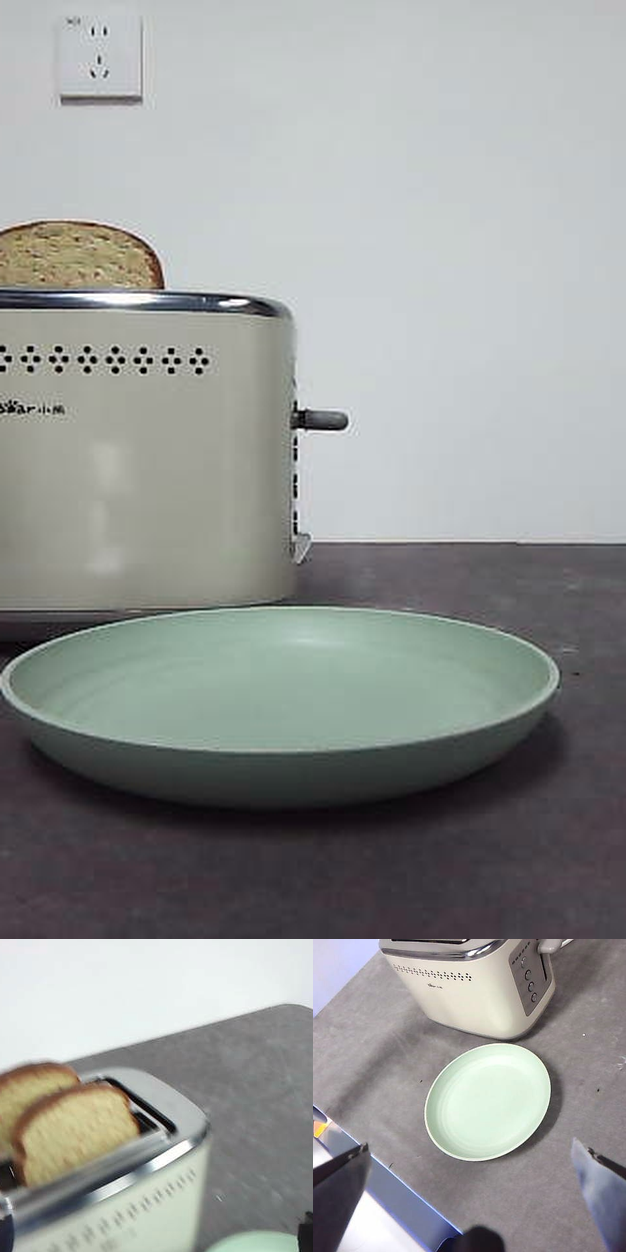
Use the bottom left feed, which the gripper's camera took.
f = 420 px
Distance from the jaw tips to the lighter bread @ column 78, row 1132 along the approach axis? The along-axis distance from the fingertips to the lighter bread @ column 78, row 1132 works out to 19.2 cm.
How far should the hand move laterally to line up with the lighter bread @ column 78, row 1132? Relative to the jaws, the side-to-side position of the lighter bread @ column 78, row 1132 is 6.2 cm left.
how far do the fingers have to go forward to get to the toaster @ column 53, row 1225 Projected onto the approach axis, the distance from the fingertips to the toaster @ column 53, row 1225 comes to 13.6 cm.
